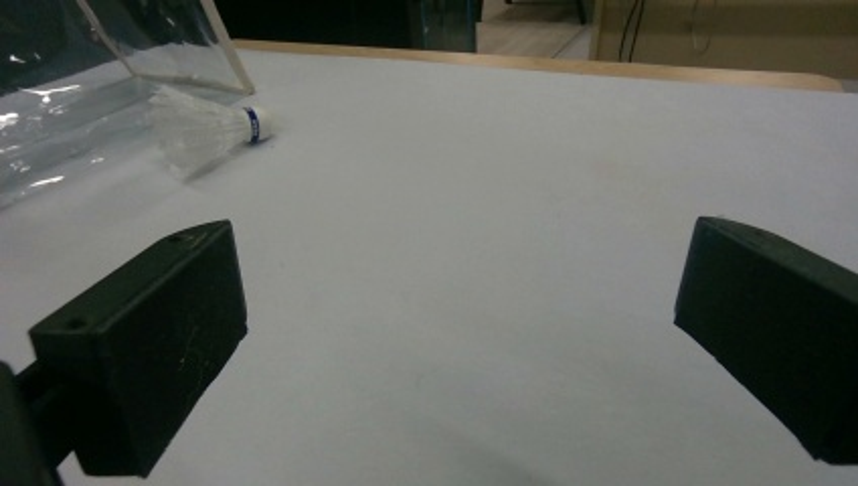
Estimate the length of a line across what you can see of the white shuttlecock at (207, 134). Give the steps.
True size ≈ 5.0 cm
Endpoints: (199, 170), (214, 103)
Size in the image = sqrt((214 - 199)^2 + (170 - 103)^2) = 69 px
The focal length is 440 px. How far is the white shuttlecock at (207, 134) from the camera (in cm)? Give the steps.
Distance = focal length * true size / size in the image = 440 * 5.0 / 69 = 31.9 cm
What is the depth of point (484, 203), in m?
0.253
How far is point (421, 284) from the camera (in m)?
0.207
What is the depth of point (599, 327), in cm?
17.7
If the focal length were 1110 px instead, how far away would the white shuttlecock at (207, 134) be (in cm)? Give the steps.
Distance = focal length * true size / size in the image = 1110 * 5.0 / 69 = 80.4 cm
